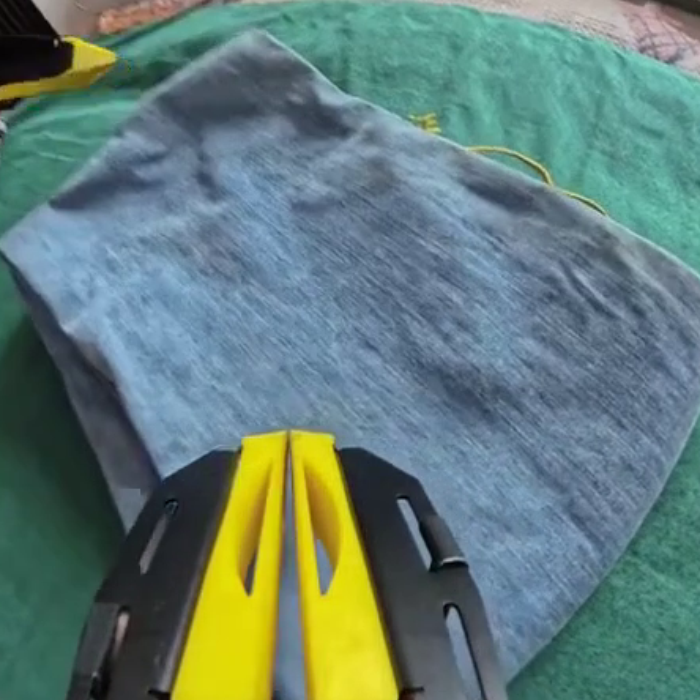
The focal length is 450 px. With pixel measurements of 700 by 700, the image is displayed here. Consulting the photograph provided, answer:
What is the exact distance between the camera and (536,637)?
0.736 feet

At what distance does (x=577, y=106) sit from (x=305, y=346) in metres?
0.40

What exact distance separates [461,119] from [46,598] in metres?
0.61

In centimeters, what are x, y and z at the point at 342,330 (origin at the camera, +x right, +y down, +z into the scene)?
(-0.5, -1.5, 34.3)

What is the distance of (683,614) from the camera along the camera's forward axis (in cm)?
21.2

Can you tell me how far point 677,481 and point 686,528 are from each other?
1.27 inches

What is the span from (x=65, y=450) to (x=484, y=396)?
0.36m

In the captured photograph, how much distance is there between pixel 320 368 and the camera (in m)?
0.33

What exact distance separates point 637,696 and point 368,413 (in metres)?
0.27

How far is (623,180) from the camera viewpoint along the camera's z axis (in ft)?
1.24

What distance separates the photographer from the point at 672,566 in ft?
0.75

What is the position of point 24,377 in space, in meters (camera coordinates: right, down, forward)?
(-0.355, 0.014, 0.412)

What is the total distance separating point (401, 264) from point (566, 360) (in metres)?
0.14

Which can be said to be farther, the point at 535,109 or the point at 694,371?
the point at 535,109

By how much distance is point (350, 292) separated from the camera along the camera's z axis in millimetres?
355

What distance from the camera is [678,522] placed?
0.790 ft

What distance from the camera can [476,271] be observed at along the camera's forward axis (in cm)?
33.6

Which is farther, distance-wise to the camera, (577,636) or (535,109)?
(535,109)

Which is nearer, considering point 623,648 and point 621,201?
point 623,648

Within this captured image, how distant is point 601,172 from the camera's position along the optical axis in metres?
0.39

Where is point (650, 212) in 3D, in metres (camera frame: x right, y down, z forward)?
(0.270, -0.136, 0.357)
